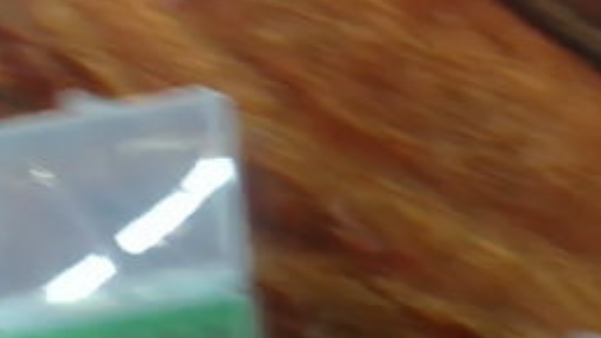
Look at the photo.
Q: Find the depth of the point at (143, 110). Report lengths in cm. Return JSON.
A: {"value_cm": 55.7}
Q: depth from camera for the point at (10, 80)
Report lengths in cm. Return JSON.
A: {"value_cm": 57.7}
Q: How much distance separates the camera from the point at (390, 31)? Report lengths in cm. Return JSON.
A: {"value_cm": 56.9}
